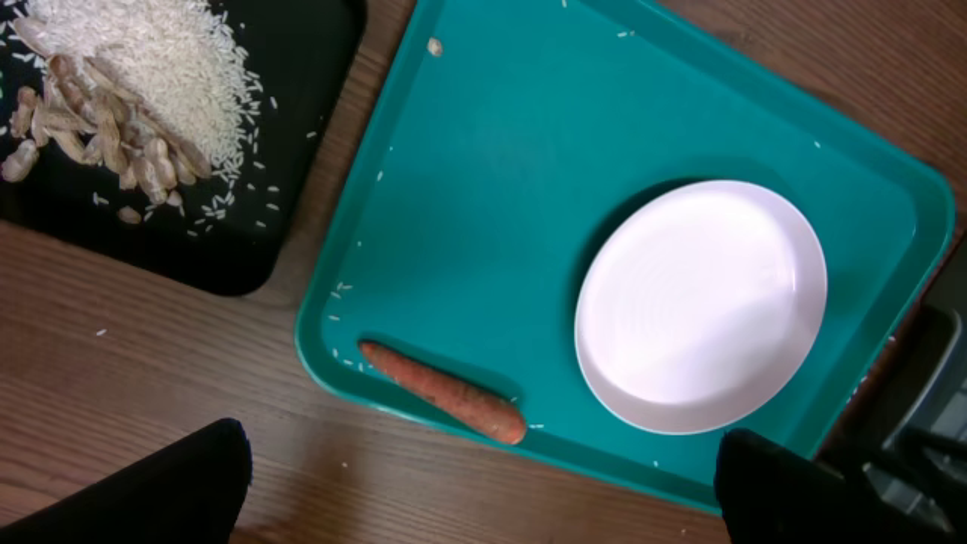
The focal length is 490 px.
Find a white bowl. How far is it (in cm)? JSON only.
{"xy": [703, 299], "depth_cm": 35.7}
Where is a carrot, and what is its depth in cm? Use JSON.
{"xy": [488, 414], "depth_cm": 33.1}
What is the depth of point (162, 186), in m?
0.282
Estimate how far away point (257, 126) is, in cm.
28.4
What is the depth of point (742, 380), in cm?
38.1
